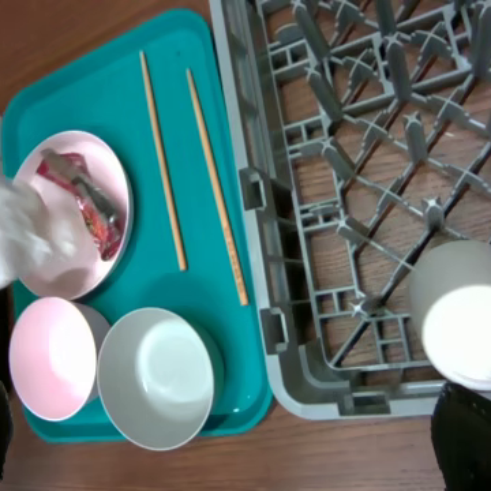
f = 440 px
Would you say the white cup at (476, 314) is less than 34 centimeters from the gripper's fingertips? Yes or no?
Yes.
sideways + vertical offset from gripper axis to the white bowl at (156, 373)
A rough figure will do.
6 centimeters left, 22 centimeters down.
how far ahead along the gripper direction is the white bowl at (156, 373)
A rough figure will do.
26 centimeters.
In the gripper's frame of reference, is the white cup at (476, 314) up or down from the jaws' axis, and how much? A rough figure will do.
4 centimeters down.
